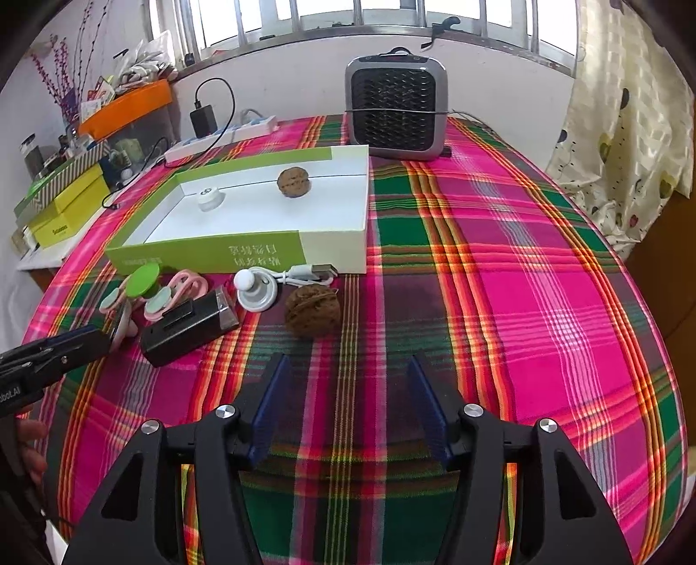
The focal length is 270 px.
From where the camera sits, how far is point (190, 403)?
0.120 meters

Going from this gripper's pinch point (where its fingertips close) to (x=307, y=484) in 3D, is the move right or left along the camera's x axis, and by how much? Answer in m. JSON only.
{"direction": "left", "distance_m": 0.018}

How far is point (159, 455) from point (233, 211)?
232 mm

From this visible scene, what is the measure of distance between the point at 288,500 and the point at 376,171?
29.1cm

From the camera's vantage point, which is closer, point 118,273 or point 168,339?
point 168,339

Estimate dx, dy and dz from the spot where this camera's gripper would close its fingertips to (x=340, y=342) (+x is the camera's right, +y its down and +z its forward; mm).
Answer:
(-4, -9, 12)

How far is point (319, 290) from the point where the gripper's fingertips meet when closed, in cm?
4.0

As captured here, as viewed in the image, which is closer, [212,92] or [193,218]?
[193,218]

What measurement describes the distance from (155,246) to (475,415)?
21.8 cm

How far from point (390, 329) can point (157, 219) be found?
279 mm

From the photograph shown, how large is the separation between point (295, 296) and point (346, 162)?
17.8 centimetres

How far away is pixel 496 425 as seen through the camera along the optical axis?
6.5cm

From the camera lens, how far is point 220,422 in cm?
6.8

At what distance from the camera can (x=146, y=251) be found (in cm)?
16.6

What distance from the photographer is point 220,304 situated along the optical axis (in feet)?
0.454

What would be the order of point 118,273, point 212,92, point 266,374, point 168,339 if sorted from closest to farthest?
point 266,374 → point 168,339 → point 118,273 → point 212,92

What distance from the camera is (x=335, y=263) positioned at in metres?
0.165

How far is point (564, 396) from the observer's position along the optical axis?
101 millimetres

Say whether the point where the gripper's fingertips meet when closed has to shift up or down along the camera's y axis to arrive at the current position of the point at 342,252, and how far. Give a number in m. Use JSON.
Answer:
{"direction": "up", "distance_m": 0.060}

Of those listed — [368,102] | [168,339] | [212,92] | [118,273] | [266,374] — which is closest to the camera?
[266,374]

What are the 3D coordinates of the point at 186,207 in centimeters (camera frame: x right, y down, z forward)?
(-18.7, -9.8, 26.2)

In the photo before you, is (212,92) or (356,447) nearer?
(356,447)

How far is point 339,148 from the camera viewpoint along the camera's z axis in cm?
24.0

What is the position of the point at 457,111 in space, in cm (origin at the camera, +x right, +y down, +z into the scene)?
(25.4, -41.0, 46.9)

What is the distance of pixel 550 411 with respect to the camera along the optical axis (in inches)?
3.86

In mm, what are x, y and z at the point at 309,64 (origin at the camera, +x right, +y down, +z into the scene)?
(-83, -505, 434)

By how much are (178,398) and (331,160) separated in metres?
0.247
